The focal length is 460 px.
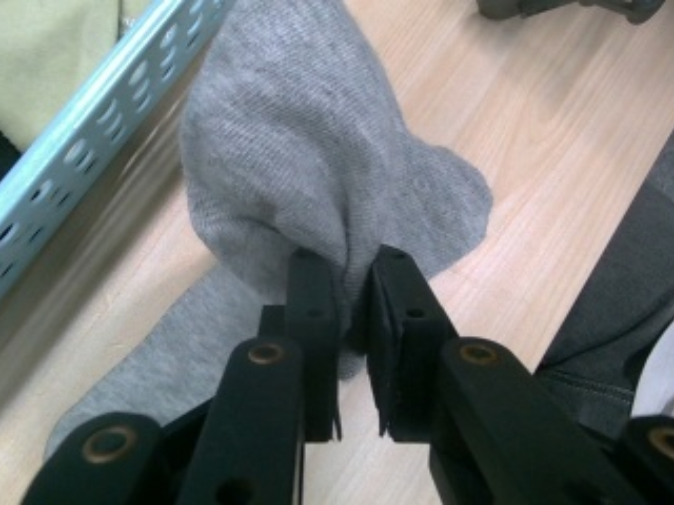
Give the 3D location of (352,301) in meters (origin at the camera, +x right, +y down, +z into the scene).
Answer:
(0.003, 0.011, 0.103)

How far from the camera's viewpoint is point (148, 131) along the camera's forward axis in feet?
0.597

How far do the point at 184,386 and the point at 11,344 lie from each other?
0.070 metres

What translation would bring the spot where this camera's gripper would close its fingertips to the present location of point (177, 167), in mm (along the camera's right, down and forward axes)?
(-67, -43, 72)

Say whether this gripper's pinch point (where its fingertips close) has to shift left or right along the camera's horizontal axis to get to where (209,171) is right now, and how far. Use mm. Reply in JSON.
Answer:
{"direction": "left", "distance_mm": 28}

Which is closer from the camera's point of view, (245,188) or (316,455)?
(245,188)

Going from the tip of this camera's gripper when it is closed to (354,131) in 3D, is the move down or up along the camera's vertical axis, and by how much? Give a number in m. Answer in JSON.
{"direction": "up", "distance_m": 0.033}

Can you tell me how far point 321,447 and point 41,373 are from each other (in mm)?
122

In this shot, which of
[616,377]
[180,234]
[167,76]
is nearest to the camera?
[167,76]

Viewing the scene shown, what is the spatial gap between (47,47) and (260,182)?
119 millimetres

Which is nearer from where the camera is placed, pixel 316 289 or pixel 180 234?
pixel 316 289

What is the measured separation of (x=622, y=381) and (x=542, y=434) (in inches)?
15.17

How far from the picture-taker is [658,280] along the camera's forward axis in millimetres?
370

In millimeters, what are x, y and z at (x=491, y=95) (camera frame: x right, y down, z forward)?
(78, -79, 236)

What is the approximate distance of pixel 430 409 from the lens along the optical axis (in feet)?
0.268

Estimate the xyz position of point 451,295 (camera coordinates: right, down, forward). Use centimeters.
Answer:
(5.6, 2.1, 22.8)

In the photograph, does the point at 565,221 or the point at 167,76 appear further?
the point at 565,221

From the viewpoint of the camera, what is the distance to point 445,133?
228 mm

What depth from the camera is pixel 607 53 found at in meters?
0.259

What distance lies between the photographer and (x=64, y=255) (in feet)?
0.564

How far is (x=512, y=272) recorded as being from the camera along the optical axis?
0.240 m

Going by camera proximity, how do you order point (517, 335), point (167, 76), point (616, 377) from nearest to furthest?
point (167, 76) → point (517, 335) → point (616, 377)

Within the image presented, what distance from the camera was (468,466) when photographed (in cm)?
7.0

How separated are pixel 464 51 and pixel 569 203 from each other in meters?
0.097

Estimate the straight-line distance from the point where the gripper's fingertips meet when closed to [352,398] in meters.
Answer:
0.116

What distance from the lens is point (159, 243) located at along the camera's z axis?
18.4 cm
